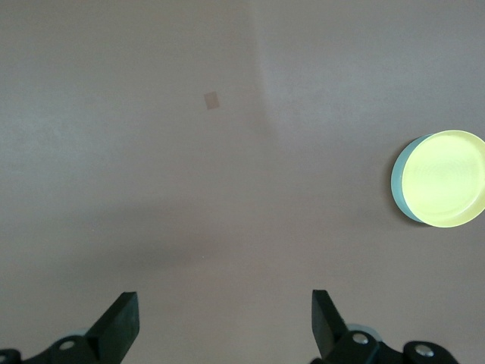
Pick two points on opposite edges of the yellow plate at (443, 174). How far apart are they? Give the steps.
Actual span: about 18.7 cm
Edges: (443, 131), (443, 227)
Span in pixels = 227 - 131 = 96 px
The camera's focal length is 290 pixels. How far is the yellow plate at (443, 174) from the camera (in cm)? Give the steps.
Depth = focal length * actual span / span in pixels = 290 * 18.7 / 96 = 56.5 cm
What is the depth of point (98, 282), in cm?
59.2
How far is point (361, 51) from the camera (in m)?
0.55
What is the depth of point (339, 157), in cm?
57.4
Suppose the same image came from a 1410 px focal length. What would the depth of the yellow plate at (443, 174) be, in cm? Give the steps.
Depth = focal length * actual span / span in pixels = 1410 * 18.7 / 96 = 274.7 cm
